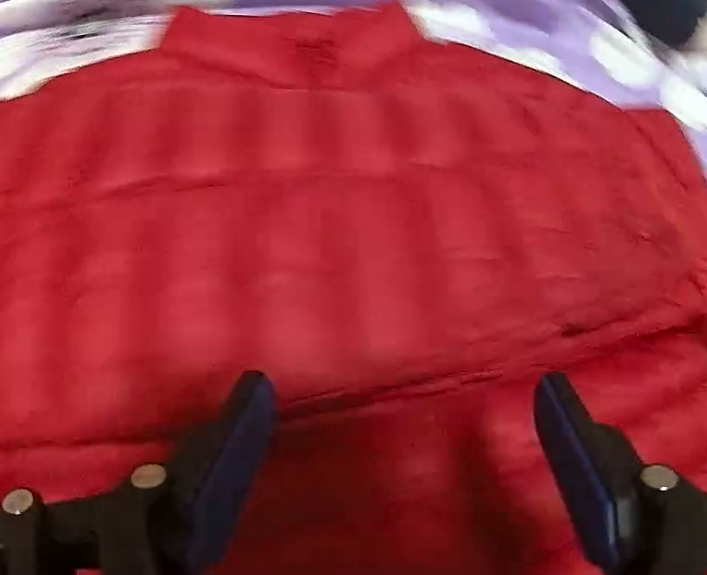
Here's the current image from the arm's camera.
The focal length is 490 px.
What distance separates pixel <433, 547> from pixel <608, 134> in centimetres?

Approximately 28.2 cm

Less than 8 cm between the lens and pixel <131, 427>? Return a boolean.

False

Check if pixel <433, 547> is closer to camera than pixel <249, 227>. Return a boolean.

True

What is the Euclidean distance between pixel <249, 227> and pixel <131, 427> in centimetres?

Approximately 10.2 cm

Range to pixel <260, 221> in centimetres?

Approximately 22.0 cm

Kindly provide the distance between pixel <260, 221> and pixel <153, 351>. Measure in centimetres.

Approximately 7.8 cm

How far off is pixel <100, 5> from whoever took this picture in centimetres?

Approximately 32.5 cm

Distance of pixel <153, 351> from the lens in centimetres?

Approximately 17.6 cm

